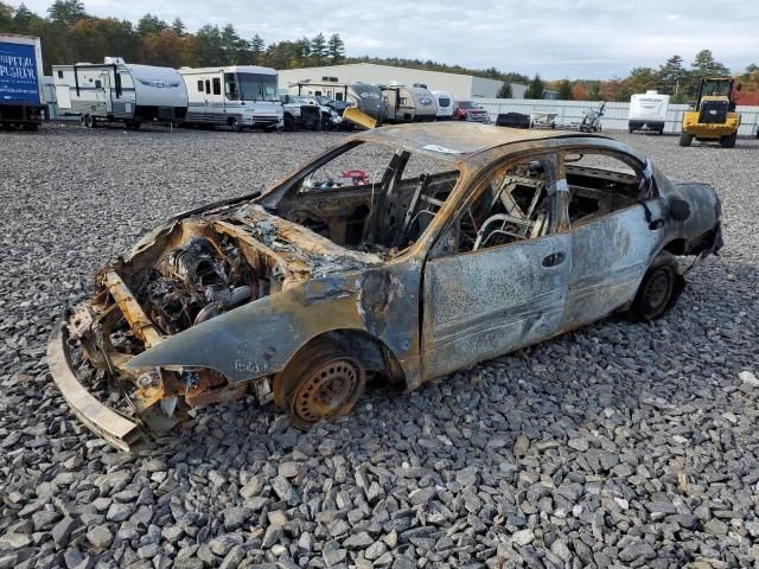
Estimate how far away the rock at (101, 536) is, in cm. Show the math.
Edges: (86, 536), (113, 536)
Physical span ≈ 12.2 cm
Span in the image = 113 − 86 = 27 px
Focal length ≈ 580 px
Depth = focal length × physical span / span in the image = 580 × 12.2 / 27 = 262.1 cm
